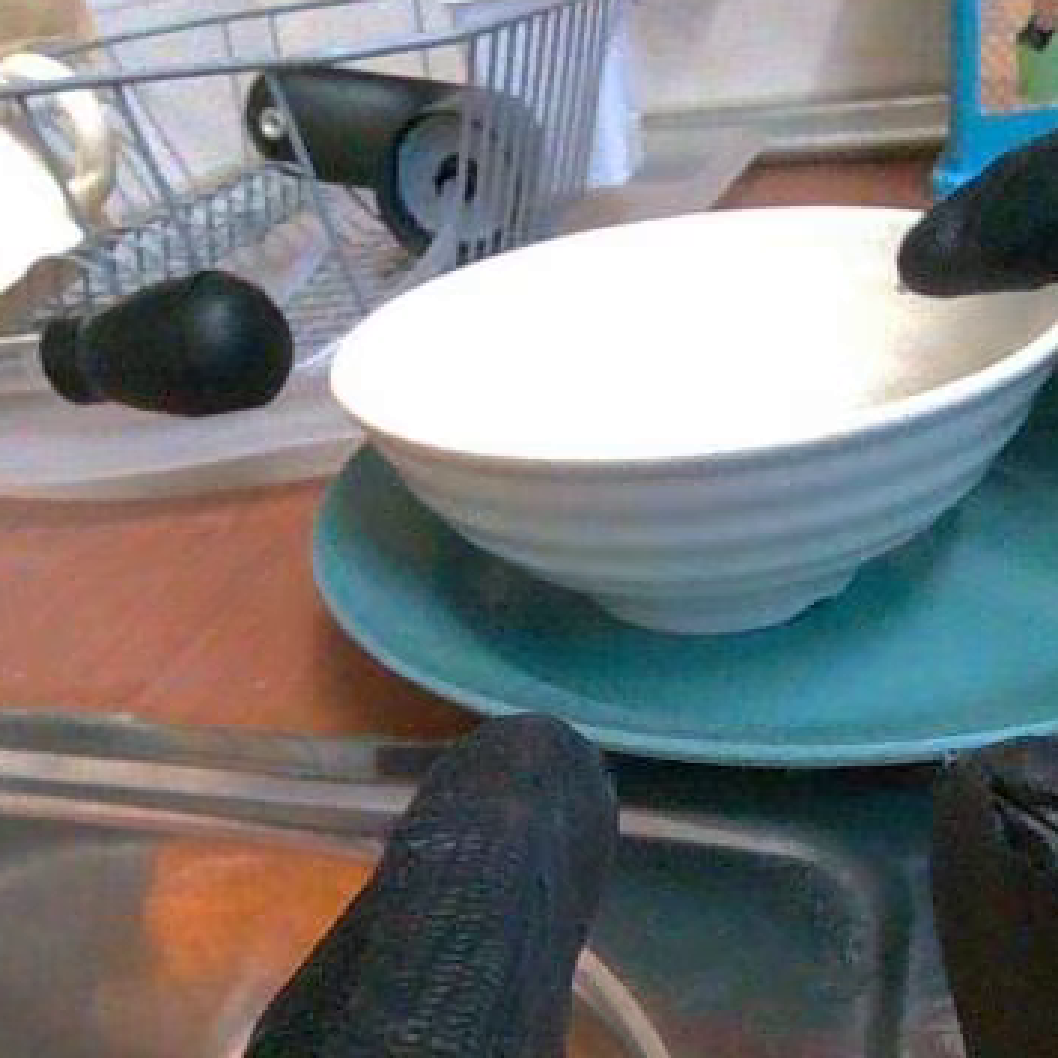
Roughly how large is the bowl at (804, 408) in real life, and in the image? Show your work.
Physical span: about 12.3 cm
Opposite edges: (402, 470), (1050, 371)
Span in the image = sqrt((1050 - 402)^2 + (470 - 371)^2) = 656 px
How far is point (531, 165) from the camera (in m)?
0.546
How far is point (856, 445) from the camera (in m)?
0.203
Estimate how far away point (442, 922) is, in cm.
6.9
